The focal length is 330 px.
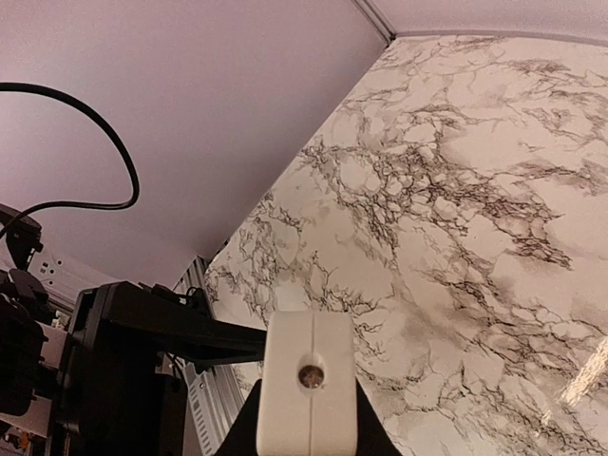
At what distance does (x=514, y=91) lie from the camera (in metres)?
0.35

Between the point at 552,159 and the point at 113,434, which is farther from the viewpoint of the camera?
the point at 552,159

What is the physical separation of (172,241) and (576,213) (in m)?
0.74

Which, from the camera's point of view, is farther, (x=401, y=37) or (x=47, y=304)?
(x=401, y=37)

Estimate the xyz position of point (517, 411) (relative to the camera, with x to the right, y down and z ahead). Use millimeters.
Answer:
(182, 153, 197)

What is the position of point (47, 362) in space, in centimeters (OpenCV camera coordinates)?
(-10.8, 6.0, 10.6)

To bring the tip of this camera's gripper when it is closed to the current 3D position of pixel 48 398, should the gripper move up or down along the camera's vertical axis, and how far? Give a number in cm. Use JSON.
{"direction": "down", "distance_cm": 2.2}

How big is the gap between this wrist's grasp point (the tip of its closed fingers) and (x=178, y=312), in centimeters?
5.9

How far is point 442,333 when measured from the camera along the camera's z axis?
286mm

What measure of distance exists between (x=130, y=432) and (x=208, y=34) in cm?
66.3

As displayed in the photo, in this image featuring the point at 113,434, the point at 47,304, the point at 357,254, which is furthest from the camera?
the point at 357,254

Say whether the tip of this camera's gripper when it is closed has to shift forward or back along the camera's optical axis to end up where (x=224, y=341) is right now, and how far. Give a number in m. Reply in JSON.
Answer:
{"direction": "forward", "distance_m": 0.024}

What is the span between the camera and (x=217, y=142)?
2.184 ft

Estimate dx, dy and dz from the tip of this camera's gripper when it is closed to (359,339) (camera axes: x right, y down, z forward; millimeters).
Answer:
(69, 77, 257)

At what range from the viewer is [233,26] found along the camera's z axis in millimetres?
577

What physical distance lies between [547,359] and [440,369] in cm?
10.2

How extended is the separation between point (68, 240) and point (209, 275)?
0.34 m

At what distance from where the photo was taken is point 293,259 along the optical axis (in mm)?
509

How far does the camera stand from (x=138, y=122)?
1.916 feet

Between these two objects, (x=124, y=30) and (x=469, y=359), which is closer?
(x=469, y=359)

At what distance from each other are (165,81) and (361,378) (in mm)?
611

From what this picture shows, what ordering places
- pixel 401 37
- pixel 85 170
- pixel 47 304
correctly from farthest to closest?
pixel 401 37
pixel 85 170
pixel 47 304

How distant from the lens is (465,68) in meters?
0.44

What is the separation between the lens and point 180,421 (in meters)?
0.14

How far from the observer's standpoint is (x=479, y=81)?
0.41 metres

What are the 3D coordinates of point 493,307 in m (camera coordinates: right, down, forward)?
(0.183, 0.076, 0.261)

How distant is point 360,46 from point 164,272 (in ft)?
2.37
